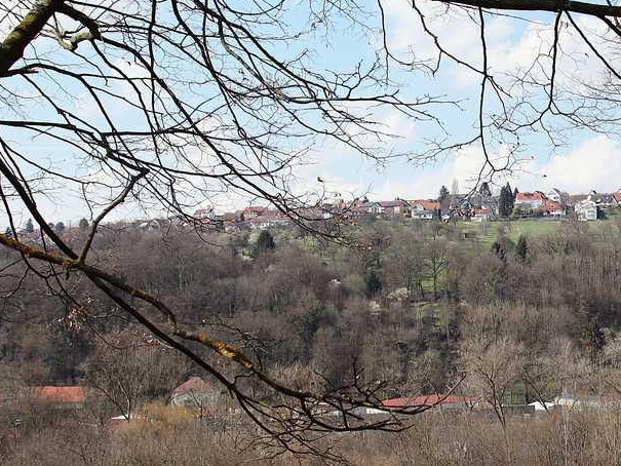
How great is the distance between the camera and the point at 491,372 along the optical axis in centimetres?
3497

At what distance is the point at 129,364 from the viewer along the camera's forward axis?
15126 millimetres

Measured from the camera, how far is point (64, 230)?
4.98 meters

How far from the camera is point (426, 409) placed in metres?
4.18

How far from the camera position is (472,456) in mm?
36087

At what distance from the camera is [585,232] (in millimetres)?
45792

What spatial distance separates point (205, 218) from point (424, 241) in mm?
3750

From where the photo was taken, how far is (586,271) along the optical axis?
5122 centimetres

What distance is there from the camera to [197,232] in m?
4.82

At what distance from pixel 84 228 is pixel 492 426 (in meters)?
34.9

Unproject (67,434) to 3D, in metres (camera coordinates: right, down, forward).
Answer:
(-8.66, 7.50, 36.41)

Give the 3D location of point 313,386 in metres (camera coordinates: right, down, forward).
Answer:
(0.03, 0.78, 4.73)

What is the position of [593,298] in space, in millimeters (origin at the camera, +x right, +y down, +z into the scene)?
(15833, 3669, 49542)

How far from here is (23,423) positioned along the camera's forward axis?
3753 cm

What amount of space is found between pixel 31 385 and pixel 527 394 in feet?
60.9

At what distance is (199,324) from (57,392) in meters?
33.3
